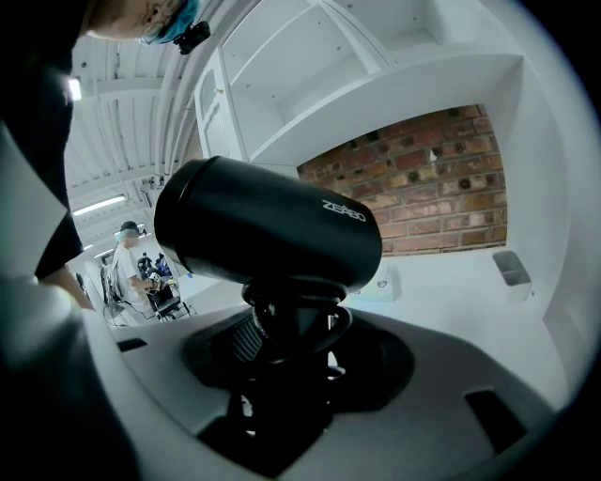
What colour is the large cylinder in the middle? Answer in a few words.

It's black.

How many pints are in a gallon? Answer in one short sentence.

There are eight pints in a gallon.

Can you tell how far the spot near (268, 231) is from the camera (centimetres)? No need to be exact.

~6 cm

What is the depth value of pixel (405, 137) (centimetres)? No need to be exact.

~36 cm

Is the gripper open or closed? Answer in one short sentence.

I can't tell, because the gripper's jaws aren't clearly visible.

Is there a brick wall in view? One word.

Yes

